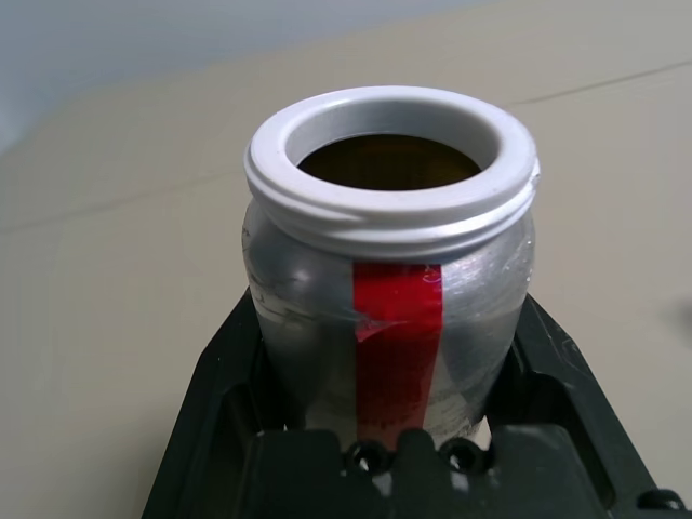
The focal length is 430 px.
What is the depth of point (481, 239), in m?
0.06
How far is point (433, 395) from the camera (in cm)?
7.3
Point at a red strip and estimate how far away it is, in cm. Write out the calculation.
Pixel: (397, 297)
Edge pixels: (356, 355), (436, 355)
Apparent size = 436 - 356 = 80 px
Real size ~ 1.2 cm
Distance from the camera = focal length * real size / apparent size = 430 * 1.2 / 80 = 6.5 cm
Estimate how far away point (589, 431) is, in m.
0.07
